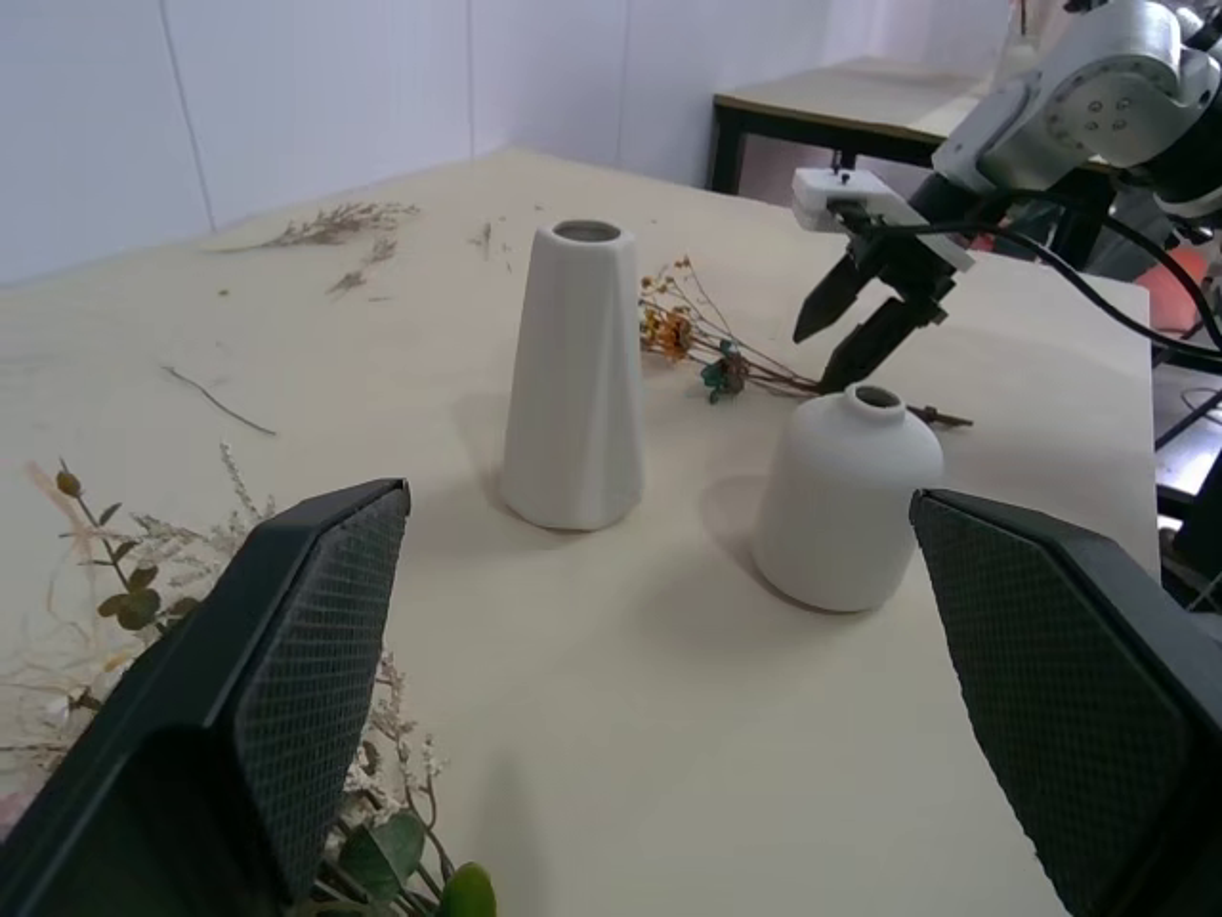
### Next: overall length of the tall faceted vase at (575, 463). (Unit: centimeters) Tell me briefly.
From one end to the other, the tall faceted vase at (575, 463) is roughly 14.3 cm.

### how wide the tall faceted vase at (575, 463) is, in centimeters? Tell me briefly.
The real-world width of the tall faceted vase at (575, 463) is close to 5.9 cm.

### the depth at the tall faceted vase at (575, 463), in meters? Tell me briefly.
In this image, the depth of the tall faceted vase at (575, 463) is roughly 0.357 m.

